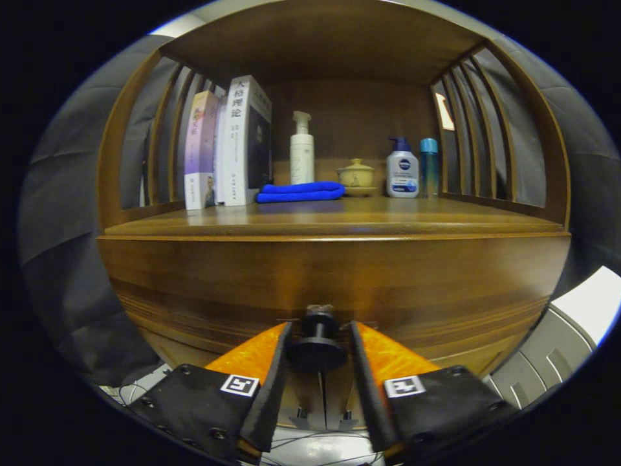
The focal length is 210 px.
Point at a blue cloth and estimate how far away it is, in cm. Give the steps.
Position in the image: (324, 189)
Endpoints: (257, 194), (344, 189)
Size in pixels = √((344 - 257)² + (194 - 189)²) = 87 px
True size ≈ 13.2 cm
Depth = focal length · true size / size in pixels = 210 · 13.2 / 87 = 31.9 cm
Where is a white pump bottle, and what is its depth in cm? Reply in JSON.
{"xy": [301, 153], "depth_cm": 33.9}
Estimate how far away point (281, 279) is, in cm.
13.3
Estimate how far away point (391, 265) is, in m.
0.129
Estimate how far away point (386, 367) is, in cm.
8.0
